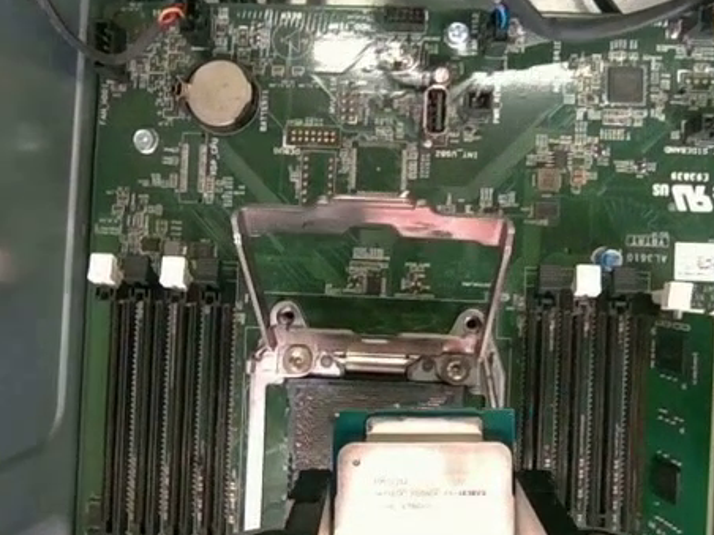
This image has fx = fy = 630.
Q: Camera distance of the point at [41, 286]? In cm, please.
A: 18 cm
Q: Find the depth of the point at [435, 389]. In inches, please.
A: 7 in
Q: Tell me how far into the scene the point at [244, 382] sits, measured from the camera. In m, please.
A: 0.19 m
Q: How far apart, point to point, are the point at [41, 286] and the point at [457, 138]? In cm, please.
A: 13 cm
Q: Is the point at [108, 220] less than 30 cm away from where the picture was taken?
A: yes
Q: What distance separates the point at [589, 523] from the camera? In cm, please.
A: 18 cm
